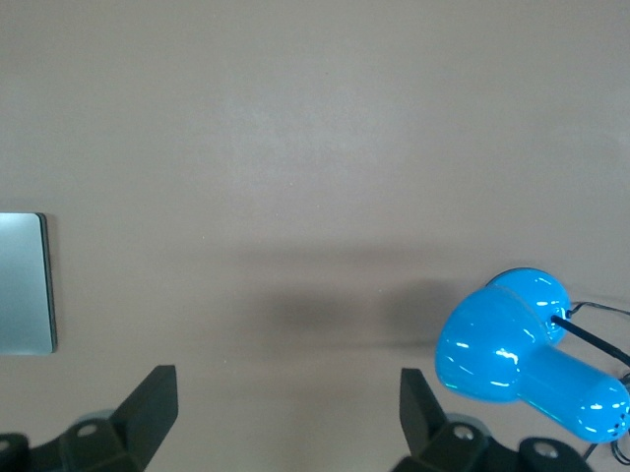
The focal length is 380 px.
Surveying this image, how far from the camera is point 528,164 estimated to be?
1.768ft

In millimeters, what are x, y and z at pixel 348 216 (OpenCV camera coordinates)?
(45, -30, 547)

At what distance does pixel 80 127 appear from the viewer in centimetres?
52.6

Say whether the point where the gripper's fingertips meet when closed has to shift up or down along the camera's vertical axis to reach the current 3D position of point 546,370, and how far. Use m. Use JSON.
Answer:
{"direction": "down", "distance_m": 0.048}

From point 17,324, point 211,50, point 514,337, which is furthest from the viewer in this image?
point 17,324

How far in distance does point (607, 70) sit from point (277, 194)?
48.9 cm

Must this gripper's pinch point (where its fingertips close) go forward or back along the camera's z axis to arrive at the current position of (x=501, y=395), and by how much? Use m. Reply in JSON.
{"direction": "forward", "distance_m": 0.170}

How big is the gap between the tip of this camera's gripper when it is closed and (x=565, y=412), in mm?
246

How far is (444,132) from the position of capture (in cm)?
53.2

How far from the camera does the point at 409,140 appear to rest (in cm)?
53.3

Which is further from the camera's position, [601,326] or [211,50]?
[601,326]

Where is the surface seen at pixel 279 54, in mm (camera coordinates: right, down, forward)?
(-52, -249, 515)

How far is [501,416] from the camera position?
0.593 metres

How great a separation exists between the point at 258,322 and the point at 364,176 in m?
0.264

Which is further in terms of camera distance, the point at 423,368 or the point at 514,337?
the point at 423,368

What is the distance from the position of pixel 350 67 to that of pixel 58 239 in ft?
1.587

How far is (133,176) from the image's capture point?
537 mm

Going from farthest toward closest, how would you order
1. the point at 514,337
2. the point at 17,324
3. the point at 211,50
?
the point at 17,324 > the point at 211,50 > the point at 514,337

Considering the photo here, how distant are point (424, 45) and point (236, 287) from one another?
430 mm

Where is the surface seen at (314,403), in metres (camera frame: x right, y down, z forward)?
(-0.005, 0.257, 0.587)

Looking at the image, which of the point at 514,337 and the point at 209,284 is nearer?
the point at 514,337

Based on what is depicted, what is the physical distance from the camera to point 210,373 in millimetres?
578

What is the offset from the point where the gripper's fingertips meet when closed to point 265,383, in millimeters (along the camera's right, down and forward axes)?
(-69, 163, 417)

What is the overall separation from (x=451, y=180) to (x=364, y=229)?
141 mm

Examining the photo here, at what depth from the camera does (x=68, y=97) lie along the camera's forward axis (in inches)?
20.51

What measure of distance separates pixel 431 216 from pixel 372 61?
23.1cm

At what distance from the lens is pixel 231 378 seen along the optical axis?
579 millimetres
